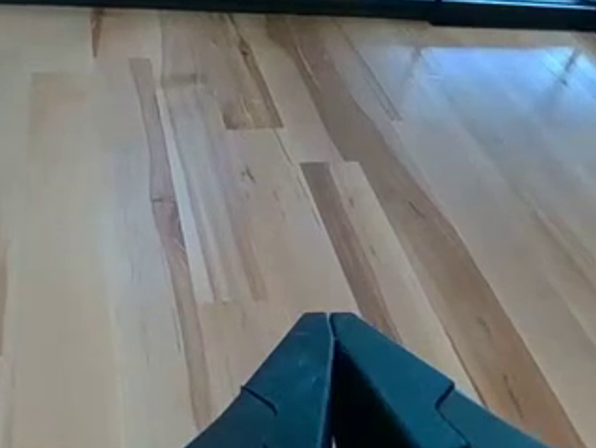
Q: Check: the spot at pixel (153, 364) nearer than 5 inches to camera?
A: no
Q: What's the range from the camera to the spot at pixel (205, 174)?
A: approx. 15.7 inches
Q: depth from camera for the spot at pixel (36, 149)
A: approx. 15.2 inches
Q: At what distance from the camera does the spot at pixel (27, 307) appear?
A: approx. 11.8 inches
